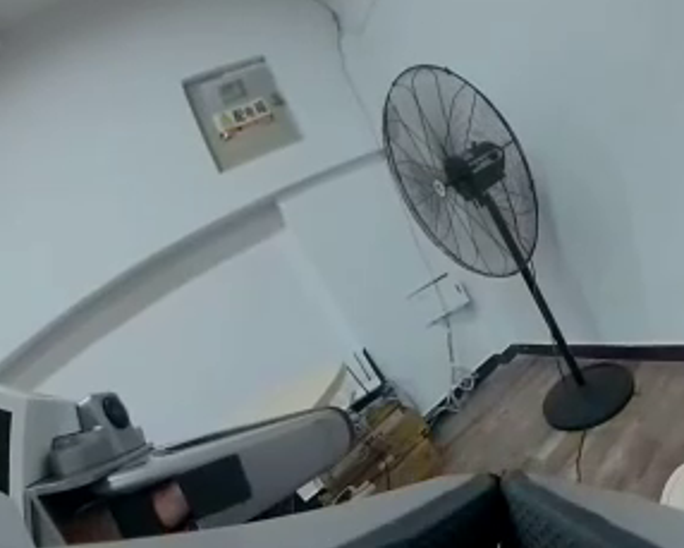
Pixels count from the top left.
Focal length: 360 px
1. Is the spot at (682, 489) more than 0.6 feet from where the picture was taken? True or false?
True
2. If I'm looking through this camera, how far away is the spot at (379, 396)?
~5.8 feet
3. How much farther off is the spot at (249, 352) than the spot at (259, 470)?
~6.0 feet
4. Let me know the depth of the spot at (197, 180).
~6.2 feet
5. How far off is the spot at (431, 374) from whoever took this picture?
~6.6 feet
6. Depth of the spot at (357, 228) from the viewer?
~6.7 feet
